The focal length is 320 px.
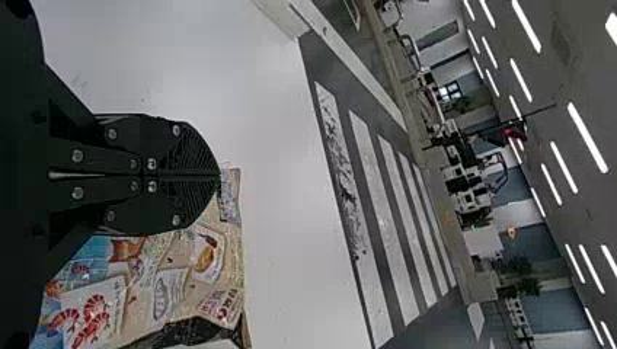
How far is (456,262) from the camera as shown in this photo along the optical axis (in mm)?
6029

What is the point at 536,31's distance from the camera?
5601 millimetres

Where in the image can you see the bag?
[175,277]

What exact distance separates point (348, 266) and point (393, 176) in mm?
3840

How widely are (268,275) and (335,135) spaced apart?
8.470 ft

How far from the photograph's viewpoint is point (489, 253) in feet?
25.354

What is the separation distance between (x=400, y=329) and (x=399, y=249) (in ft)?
2.913

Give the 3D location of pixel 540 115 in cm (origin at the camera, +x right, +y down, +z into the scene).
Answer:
(532.9, -135.2, 735.6)

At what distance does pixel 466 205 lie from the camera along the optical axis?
8.366 meters

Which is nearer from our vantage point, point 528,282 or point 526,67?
point 526,67

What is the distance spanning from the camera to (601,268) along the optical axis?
7260 mm

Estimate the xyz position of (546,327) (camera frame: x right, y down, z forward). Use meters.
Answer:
(8.513, 5.671, 11.457)

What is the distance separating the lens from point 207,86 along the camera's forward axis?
1.323 ft

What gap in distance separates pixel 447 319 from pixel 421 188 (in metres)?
2.272

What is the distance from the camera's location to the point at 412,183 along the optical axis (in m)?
5.207

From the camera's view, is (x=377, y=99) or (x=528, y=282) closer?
(x=377, y=99)

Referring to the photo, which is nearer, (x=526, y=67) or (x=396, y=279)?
(x=396, y=279)

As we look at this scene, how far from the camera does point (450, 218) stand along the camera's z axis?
22.536 feet
